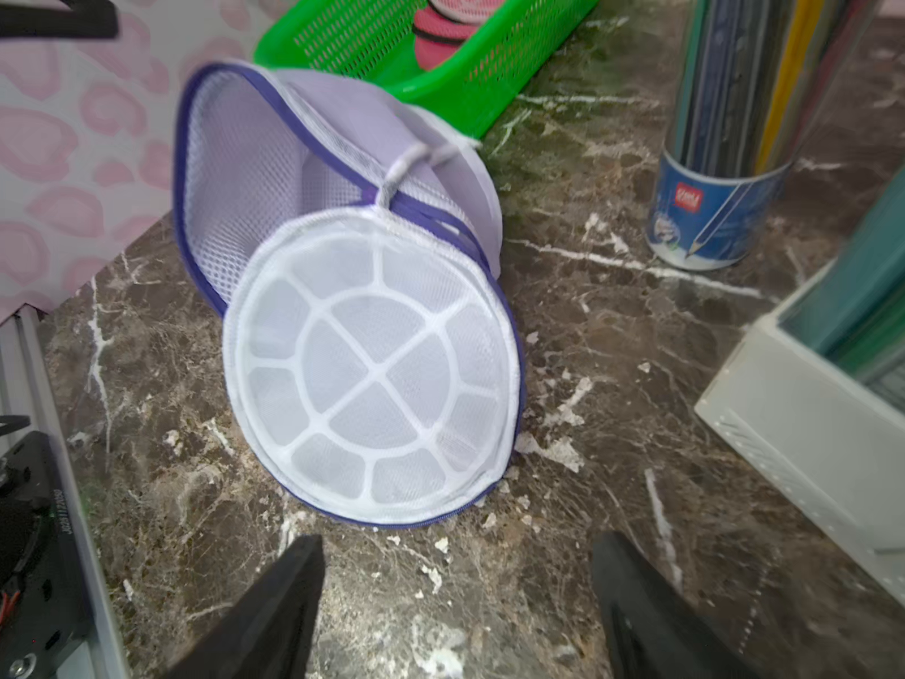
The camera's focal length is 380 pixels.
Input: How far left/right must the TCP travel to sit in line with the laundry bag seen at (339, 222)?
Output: 58 millimetres to the left
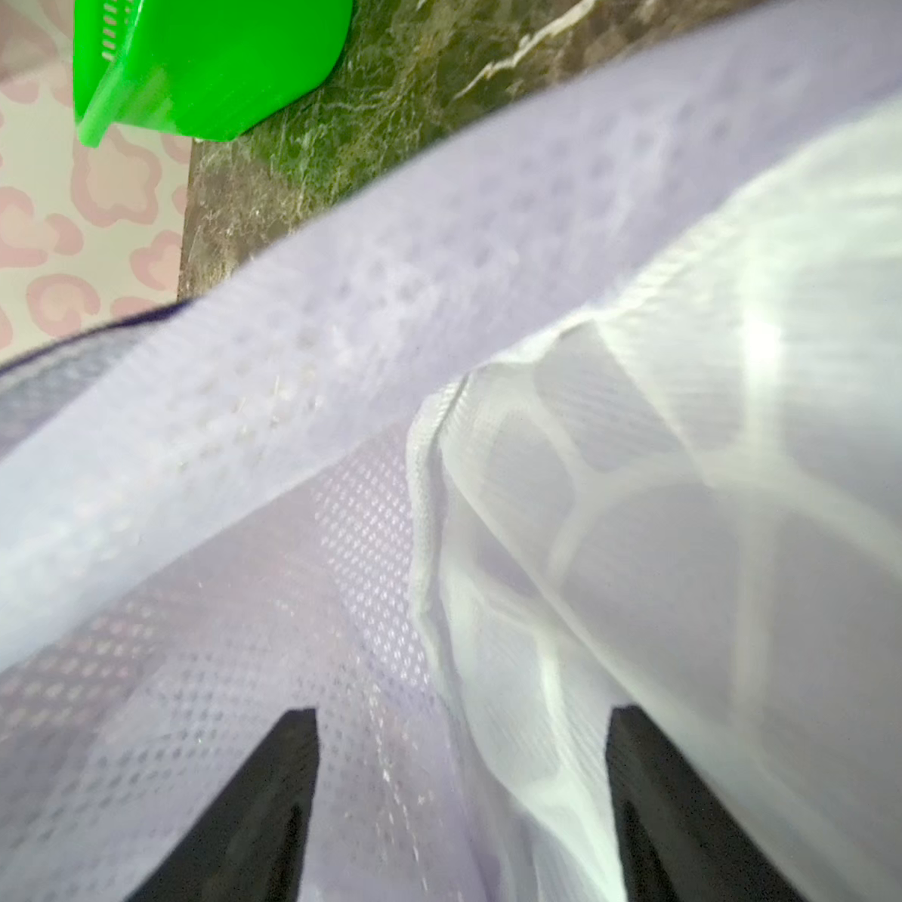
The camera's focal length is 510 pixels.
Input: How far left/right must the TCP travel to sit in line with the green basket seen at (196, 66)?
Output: 124 millimetres to the left
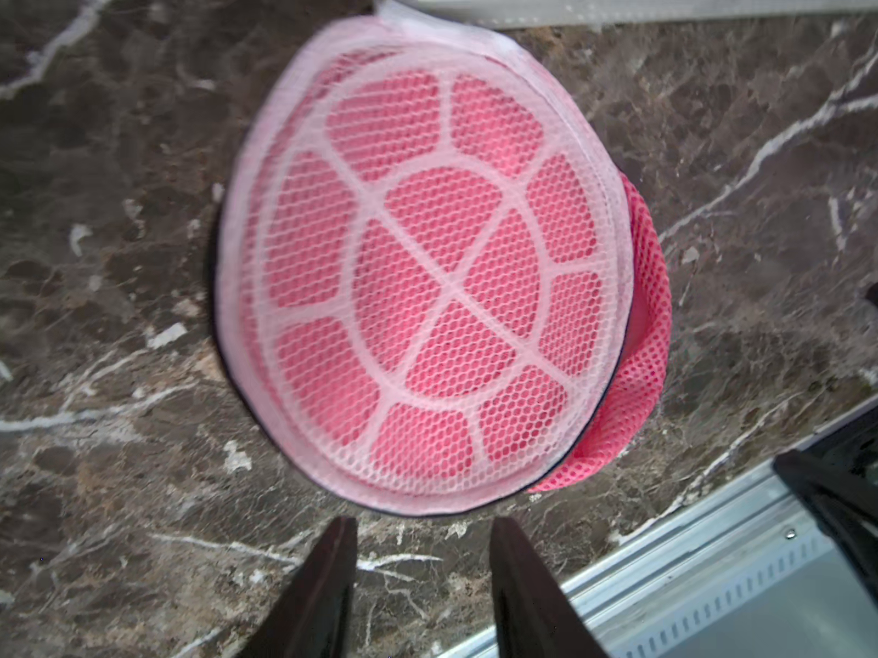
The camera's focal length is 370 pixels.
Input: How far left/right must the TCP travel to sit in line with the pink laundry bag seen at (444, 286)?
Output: 8 millimetres to the right
